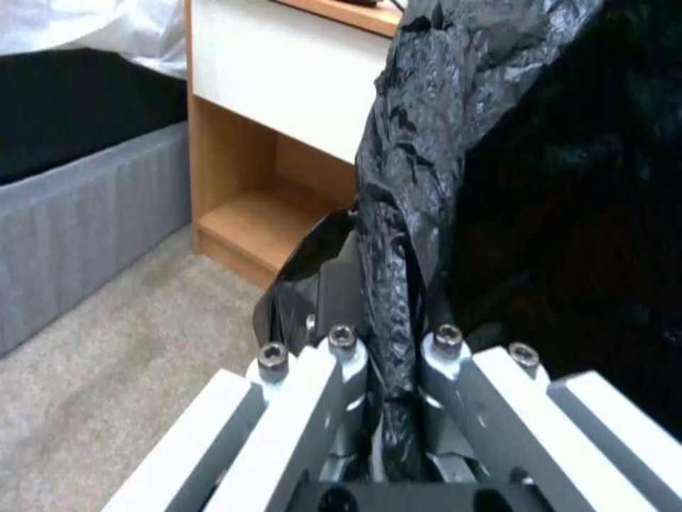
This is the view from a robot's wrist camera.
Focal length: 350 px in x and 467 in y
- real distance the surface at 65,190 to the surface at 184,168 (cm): 26.3
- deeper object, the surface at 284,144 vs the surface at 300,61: surface at 284,144
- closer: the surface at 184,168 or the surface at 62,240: surface at 62,240
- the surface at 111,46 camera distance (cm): 56.3
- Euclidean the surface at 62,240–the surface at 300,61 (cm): 45.4
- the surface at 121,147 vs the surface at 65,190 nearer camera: surface at 65,190
